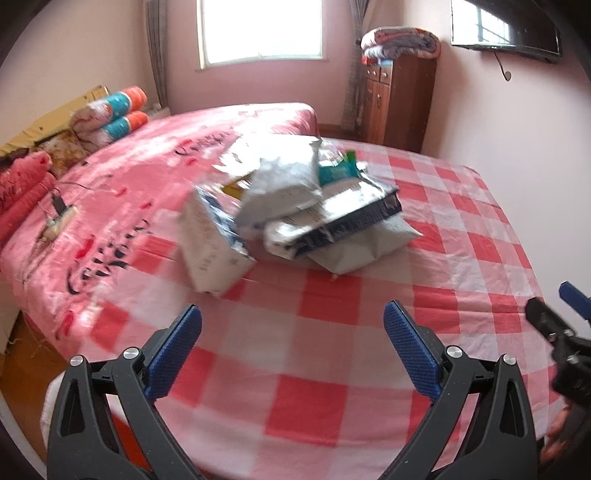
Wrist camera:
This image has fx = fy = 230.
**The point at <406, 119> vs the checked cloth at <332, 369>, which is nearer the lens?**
the checked cloth at <332, 369>

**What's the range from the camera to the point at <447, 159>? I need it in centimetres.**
100.5 centimetres

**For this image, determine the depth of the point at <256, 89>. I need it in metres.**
2.126 metres

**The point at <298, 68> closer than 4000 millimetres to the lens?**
yes

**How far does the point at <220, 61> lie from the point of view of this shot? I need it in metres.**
1.926 metres

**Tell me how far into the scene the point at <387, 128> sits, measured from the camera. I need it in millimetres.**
1305 millimetres

